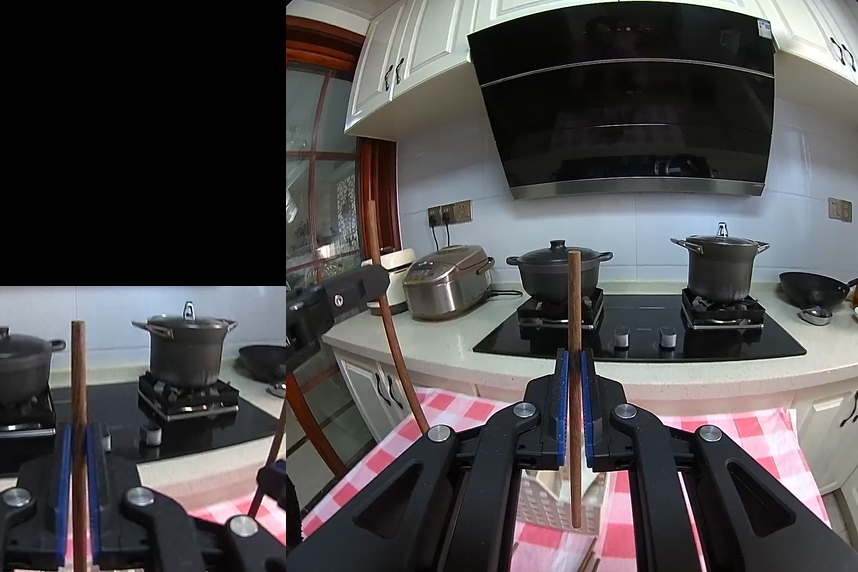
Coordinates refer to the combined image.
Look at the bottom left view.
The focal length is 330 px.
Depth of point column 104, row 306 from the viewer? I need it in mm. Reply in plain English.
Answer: Estimated at 989mm.
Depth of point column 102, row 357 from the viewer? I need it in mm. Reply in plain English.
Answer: Estimated at 1058mm.
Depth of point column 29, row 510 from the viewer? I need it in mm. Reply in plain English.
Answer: Estimated at 79mm.
